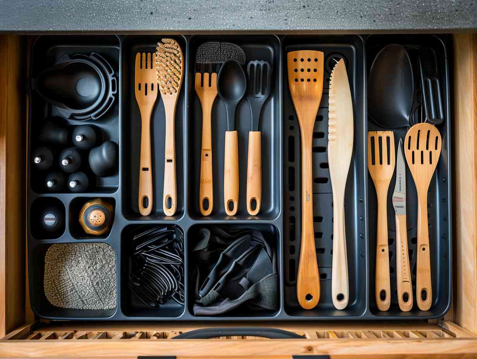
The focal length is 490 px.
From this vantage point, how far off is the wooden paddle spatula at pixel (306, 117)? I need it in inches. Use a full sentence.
In camera coordinates, the wooden paddle spatula at pixel (306, 117) has a depth of 26.2in.
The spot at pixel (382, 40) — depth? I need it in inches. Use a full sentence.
From the lens, the spot at pixel (382, 40) is about 26.7in away.
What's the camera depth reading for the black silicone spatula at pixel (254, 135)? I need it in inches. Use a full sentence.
The black silicone spatula at pixel (254, 135) appears at a camera distance of 26.2in.
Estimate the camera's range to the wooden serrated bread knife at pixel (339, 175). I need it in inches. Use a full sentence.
Measured from the camera, the wooden serrated bread knife at pixel (339, 175) is 25.9in away.
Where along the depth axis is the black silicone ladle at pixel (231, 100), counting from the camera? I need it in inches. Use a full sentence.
The camera sees the black silicone ladle at pixel (231, 100) at a depth of 26.6in.
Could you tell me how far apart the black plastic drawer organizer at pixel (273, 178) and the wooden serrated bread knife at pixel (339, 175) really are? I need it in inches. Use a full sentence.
Measured in 3D, the distance from the black plastic drawer organizer at pixel (273, 178) to the wooden serrated bread knife at pixel (339, 175) is 3.6in.
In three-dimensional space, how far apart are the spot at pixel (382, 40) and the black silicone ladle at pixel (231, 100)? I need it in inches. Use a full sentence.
The black silicone ladle at pixel (231, 100) lies at a distance from the spot at pixel (382, 40) of about 8.9in.
